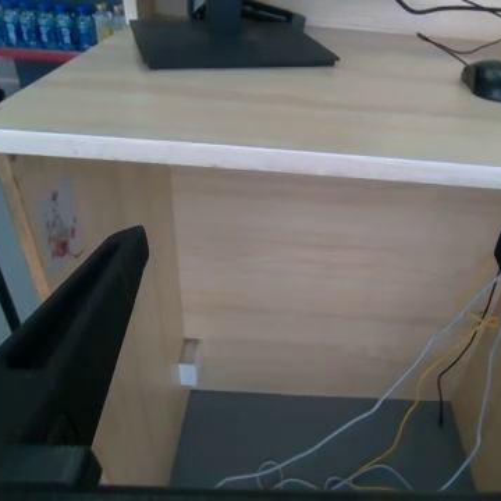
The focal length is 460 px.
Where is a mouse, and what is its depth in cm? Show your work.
Location: (491, 77)
Opposite edges: (491, 60), (491, 99)
Size in the image = 99 - 60 = 39 px
Physical size ≈ 4.4 cm
Depth = focal length · physical size / size in the image = 460 · 4.4 / 39 = 51.9 cm
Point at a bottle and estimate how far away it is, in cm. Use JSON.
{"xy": [64, 22], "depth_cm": 157.4}
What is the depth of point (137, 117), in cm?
37.6
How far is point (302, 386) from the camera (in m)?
1.260
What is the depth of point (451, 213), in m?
0.911
